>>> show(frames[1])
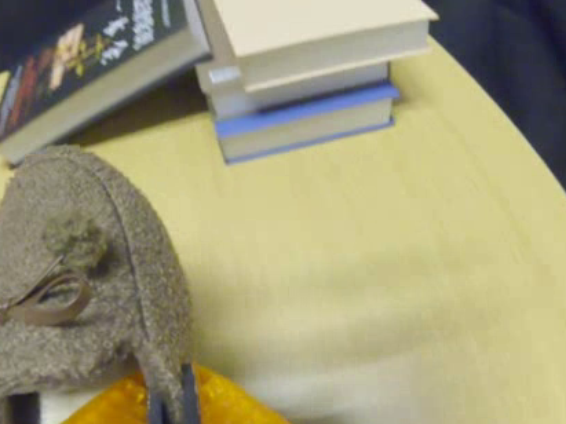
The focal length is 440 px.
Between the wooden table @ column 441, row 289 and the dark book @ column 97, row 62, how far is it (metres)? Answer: About 0.370 m, straight-line.
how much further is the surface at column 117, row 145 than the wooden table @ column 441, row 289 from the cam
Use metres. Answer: It's 0.120 m farther away.
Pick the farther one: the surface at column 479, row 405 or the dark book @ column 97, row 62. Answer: I'd go with the dark book @ column 97, row 62.
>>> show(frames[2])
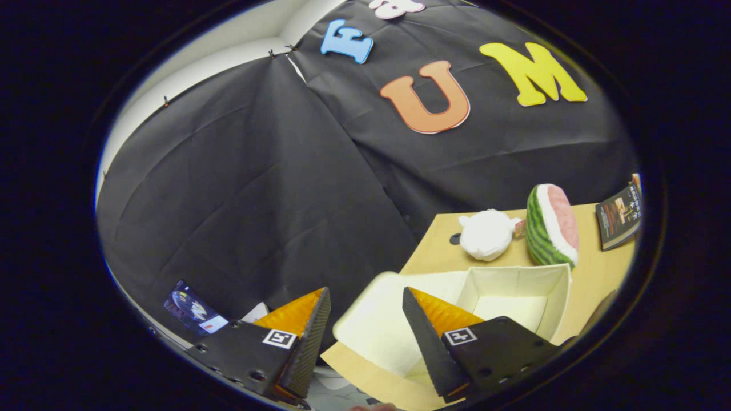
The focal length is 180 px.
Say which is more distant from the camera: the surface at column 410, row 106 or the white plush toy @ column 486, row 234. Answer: The surface at column 410, row 106, by depth.
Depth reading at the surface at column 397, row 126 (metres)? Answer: The camera is 0.730 m from the surface at column 397, row 126.
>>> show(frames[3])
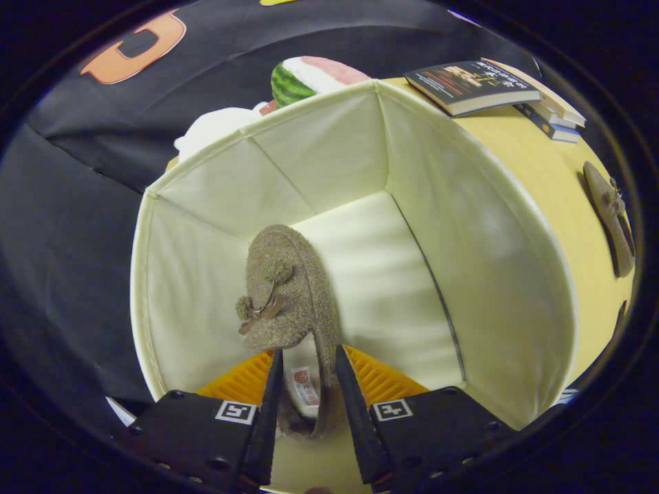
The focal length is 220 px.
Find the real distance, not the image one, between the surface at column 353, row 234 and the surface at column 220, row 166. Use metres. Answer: It's about 0.145 m.
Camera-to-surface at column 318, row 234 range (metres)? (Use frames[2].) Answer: It's about 0.784 m away.
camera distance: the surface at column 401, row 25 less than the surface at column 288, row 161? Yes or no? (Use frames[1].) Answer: Yes
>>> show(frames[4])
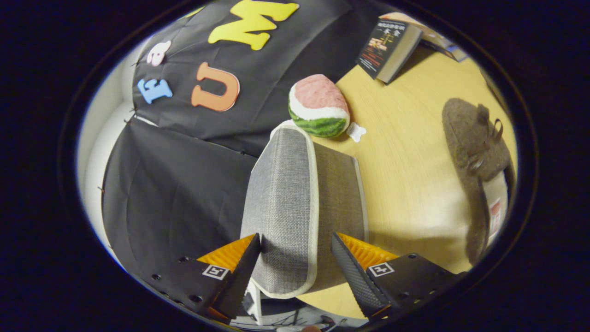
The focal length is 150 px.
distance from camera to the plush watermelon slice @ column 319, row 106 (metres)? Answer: 0.301 m.
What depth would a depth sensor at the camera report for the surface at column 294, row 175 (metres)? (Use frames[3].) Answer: The surface at column 294, row 175 sits about 0.180 m away.
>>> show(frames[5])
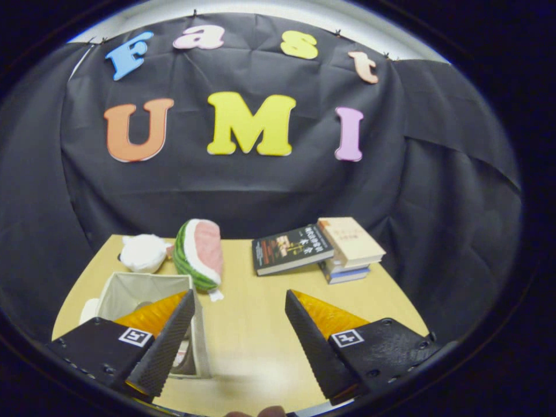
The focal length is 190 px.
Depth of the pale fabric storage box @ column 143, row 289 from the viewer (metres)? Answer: It's 0.323 m away.
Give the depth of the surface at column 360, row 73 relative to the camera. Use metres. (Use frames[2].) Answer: The depth is 0.629 m.
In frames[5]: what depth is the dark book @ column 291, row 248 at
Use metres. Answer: The dark book @ column 291, row 248 sits about 0.611 m away.
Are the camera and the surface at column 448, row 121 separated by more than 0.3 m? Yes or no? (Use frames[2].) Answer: Yes
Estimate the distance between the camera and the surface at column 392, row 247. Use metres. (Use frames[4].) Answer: It's 0.165 m away.
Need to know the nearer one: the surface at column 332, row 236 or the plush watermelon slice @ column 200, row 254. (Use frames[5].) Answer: I'd say the plush watermelon slice @ column 200, row 254.
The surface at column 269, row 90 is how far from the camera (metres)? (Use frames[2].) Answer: Somewhere near 0.628 m.
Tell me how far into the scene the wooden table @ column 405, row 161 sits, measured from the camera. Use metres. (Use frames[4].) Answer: Its depth is about 0.201 m.
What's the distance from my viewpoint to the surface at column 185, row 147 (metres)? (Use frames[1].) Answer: 0.417 m from the camera.
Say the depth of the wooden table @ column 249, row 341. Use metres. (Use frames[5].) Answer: Approximately 0.327 m.
